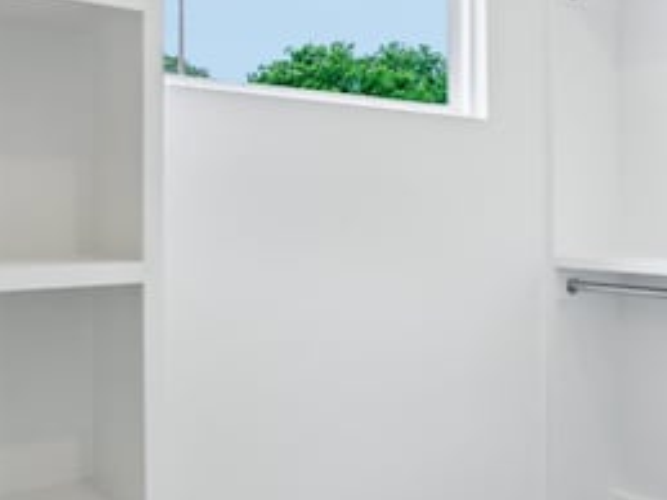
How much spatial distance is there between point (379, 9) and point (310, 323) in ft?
3.05

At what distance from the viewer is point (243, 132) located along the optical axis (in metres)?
1.87

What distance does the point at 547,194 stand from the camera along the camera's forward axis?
2476mm

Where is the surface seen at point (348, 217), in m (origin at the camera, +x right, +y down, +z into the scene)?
(0.05, -0.09, 2.05)

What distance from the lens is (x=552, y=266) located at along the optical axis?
2483 millimetres

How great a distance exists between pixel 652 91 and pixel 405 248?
111 centimetres

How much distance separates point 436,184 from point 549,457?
1.03 m

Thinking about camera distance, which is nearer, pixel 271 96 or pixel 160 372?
pixel 160 372

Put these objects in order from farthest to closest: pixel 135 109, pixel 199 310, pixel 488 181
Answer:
pixel 488 181 > pixel 199 310 > pixel 135 109

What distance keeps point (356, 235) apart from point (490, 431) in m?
0.80

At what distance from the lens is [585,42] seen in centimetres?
252

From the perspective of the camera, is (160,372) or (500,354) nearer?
(160,372)

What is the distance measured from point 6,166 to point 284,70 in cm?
76

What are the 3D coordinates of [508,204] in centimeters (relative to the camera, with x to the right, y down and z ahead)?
(57, -15, 238)

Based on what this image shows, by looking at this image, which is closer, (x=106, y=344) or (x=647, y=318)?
(x=106, y=344)

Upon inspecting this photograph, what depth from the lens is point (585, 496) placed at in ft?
8.57

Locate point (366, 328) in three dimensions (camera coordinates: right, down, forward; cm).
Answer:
(10, 21, 211)

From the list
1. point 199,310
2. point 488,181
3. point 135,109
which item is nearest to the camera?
point 135,109

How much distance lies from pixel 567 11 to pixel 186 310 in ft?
5.23

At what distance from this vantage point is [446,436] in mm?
2278

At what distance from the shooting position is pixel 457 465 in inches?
90.7

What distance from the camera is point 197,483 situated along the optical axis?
185 cm

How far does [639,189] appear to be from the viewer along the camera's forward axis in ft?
8.42
